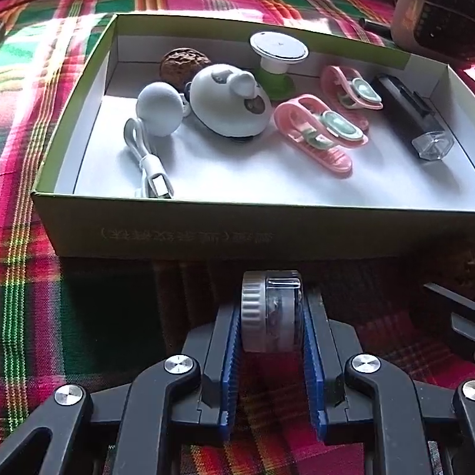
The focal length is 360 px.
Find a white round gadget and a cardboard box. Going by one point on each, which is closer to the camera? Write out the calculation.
White round gadget: at (271, 297), depth ~ 10.3 cm
Cardboard box: at (392, 196), depth ~ 18.2 cm
Compare the depths: 10.3 < 18.2
Answer: white round gadget
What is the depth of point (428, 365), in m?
0.13
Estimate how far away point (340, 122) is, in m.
0.17
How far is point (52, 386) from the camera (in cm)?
9.2
